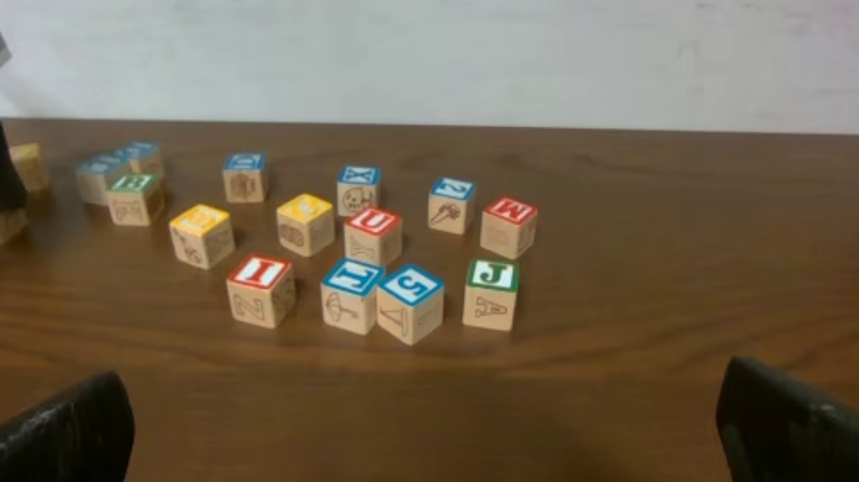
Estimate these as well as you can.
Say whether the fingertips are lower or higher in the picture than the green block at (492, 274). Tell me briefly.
In the picture, the fingertips appear lower than the green block at (492, 274).

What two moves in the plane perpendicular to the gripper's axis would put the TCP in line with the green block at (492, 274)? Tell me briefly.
It's 4.6 cm right and 10.9 cm down.

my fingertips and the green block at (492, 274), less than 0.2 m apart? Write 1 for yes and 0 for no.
0

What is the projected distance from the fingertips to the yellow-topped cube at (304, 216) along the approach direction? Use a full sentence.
Counting only the direction the gripper points, the yellow-topped cube at (304, 216) is ahead of the jaw tips by 28.9 cm.

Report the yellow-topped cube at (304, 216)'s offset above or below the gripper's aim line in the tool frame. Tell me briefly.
Go 10.0 cm down.

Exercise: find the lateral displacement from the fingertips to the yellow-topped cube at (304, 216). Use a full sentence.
Measured sideways from the fingers, the position of the yellow-topped cube at (304, 216) is 7.7 cm left.

